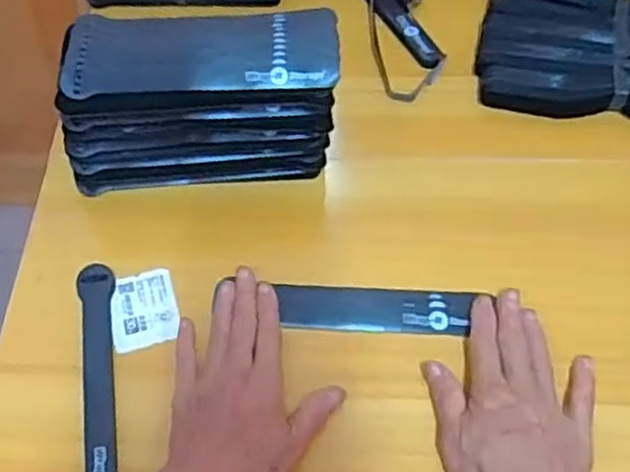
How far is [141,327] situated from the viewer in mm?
510

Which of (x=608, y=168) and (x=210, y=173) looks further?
(x=608, y=168)

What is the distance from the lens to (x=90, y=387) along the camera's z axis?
1.545 feet

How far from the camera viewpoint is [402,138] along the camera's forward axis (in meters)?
0.630

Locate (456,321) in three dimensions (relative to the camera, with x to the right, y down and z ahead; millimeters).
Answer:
(97, 58, 521)

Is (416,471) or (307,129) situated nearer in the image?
(416,471)

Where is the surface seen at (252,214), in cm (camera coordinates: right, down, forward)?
(-5.2, -1.9, 58.6)

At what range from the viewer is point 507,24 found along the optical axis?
687 millimetres

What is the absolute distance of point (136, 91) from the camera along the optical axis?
0.505 metres

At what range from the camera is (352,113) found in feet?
2.071

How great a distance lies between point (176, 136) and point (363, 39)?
0.233 m

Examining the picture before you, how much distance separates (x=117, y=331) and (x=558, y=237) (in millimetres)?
379

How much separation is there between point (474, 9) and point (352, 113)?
190 mm

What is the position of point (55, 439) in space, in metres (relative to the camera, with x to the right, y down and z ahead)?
(-0.182, 0.143, 0.495)

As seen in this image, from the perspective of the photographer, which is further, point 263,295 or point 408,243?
point 408,243

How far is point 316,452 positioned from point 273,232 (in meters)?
0.184

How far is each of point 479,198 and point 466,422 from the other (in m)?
0.240

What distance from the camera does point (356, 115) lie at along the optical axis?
63.1cm

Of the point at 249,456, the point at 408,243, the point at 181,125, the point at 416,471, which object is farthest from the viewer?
the point at 408,243

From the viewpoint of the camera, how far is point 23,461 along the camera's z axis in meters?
0.477

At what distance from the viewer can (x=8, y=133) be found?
1.097 meters

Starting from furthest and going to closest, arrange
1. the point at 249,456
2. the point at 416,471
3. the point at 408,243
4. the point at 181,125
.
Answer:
1. the point at 408,243
2. the point at 181,125
3. the point at 416,471
4. the point at 249,456

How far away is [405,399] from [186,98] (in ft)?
0.861
